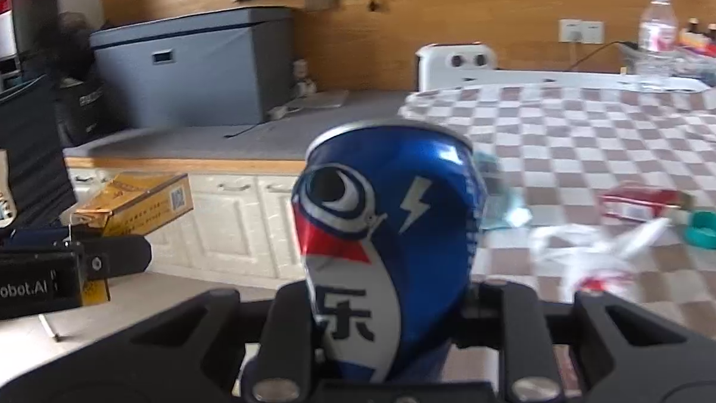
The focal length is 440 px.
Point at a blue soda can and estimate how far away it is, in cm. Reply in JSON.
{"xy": [388, 198], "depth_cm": 8.7}
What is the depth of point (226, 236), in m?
1.387
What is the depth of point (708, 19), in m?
1.465
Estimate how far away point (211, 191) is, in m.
1.317
